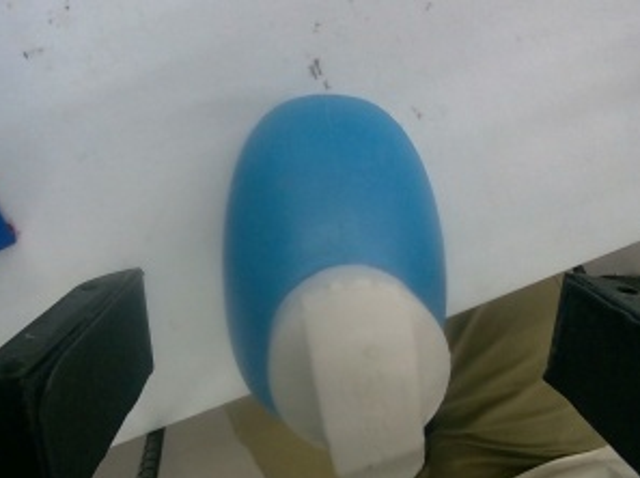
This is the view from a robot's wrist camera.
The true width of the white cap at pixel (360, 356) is 1.3 in.
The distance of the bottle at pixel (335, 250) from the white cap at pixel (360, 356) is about 0.9 in.
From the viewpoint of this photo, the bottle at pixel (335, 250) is 3.6 in away.
